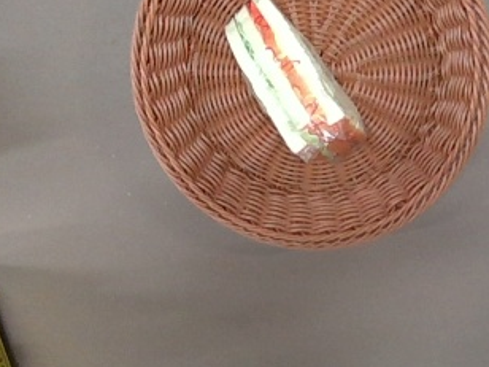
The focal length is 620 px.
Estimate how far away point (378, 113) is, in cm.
54.6
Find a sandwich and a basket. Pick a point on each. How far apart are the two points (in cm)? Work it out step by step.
Sandwich: pixel (289, 80), depth ≈ 45.4 cm
Basket: pixel (202, 143), depth ≈ 55.3 cm
Gap in the image plane ≈ 8.9 cm
Depth gap = 55.3 − 45.4 = 9.9 cm
Straight-line distance = √(gap in the image plane² + depth gap²) = √(8.9² + 9.9²) = 13.3 cm
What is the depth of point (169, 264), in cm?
61.8
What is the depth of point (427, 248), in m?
0.601
